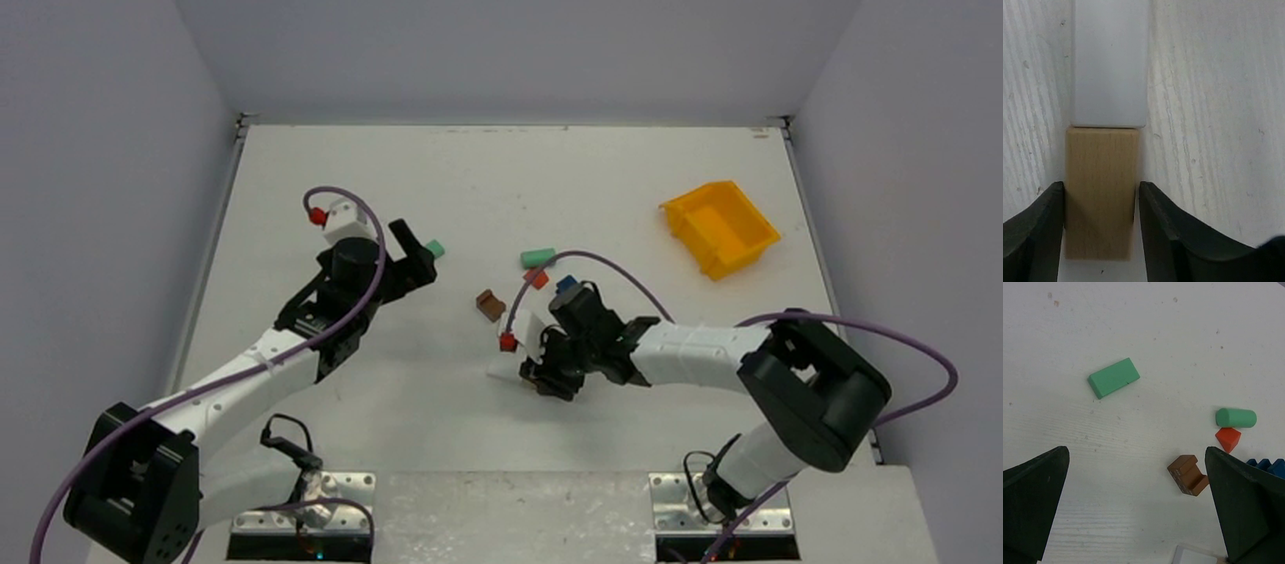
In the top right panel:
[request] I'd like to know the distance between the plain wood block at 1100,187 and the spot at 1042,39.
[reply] 2.6 inches
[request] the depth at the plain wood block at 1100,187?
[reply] 5.3 inches
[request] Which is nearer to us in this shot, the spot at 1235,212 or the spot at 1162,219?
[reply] The spot at 1162,219
